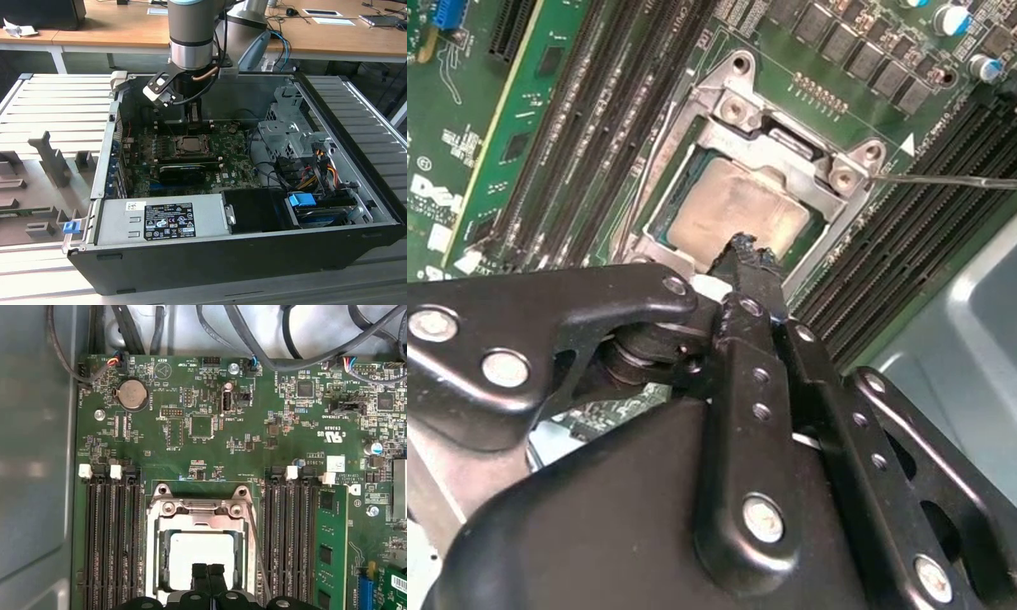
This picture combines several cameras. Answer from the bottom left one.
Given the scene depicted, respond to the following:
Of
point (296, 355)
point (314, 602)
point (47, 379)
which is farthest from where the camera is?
point (296, 355)

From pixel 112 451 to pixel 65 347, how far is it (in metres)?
0.074

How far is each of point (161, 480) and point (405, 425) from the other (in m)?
0.179

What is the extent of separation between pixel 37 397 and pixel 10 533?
0.239ft

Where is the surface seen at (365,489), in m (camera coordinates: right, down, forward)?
(0.115, 0.023, 0.210)

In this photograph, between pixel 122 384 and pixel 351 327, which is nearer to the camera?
pixel 122 384

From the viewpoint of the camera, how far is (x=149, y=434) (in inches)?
8.11

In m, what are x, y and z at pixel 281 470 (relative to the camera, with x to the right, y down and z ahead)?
(0.051, 0.009, 0.195)

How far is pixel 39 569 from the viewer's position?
16.1 cm

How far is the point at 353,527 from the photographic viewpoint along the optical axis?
0.208m

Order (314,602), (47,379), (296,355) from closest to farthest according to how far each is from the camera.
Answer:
(47,379) → (314,602) → (296,355)

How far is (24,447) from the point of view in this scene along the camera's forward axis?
0.145 metres

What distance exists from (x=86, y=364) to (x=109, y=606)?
17.1 cm

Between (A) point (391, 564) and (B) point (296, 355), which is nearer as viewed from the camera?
(A) point (391, 564)

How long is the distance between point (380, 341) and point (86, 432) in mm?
231

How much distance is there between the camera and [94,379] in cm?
19.2

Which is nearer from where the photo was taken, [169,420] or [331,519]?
[331,519]

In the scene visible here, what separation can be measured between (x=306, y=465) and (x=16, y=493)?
0.180 metres

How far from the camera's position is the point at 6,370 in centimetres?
13.0

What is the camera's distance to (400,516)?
0.202 metres

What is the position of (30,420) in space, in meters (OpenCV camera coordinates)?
(-0.092, -0.020, 0.151)

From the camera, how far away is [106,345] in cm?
22.4

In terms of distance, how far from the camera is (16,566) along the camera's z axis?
139 mm
